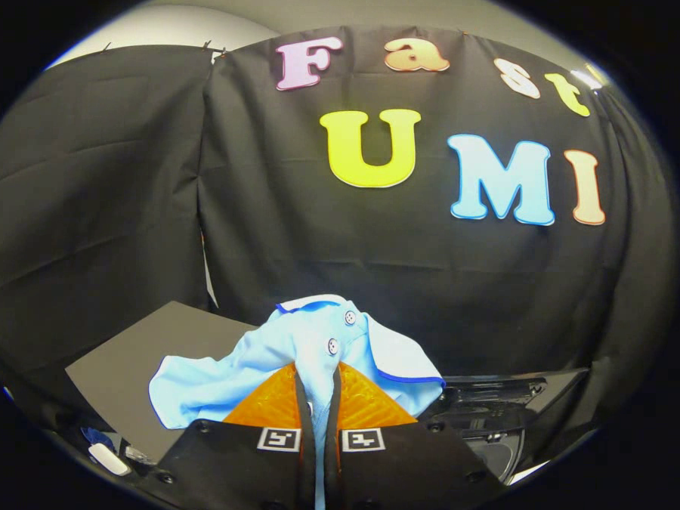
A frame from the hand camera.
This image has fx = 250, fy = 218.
For the log: distance between pixel 305,228 and pixel 221,278 in centimeters? Roughly is fine. Reply in plain English. -> The segment joining pixel 305,228 and pixel 221,278 has a length of 43 centimetres.
What's the range from the camera to pixel 196,128 in centimeters? Roughly is fine. Reply in plain English. -> The image puts pixel 196,128 at a depth of 72 centimetres.
Going by depth from the camera, is the light blue shirt at 287,353 the nearer one relative to pixel 406,316? -> Yes.
How much distance lies between the light blue shirt at 287,353 and pixel 369,270, point to point in centimeters? Roughly is fine. Reply in plain English. -> Going straight from the light blue shirt at 287,353 to pixel 369,270 covers 73 centimetres.
